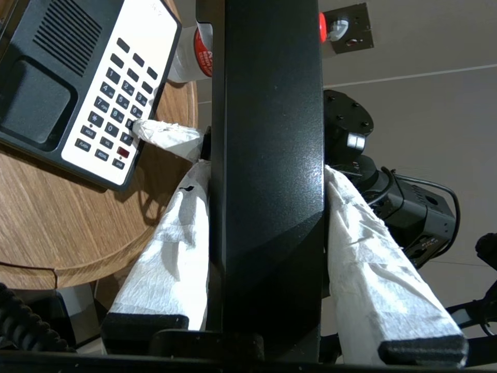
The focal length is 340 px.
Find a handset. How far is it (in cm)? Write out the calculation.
Pixel: (268, 156)
Opposite edges: (211, 183), (322, 177)
Size in pixels = √((322 − 211)² + (183 − 177)²) = 111 px
Physical size ≈ 3.3 cm
Distance from the camera = focal length × physical size / size in pixels = 340 × 3.3 / 111 = 10.1 cm
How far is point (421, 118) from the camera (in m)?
0.896
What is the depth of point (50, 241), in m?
0.310
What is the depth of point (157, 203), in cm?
44.0
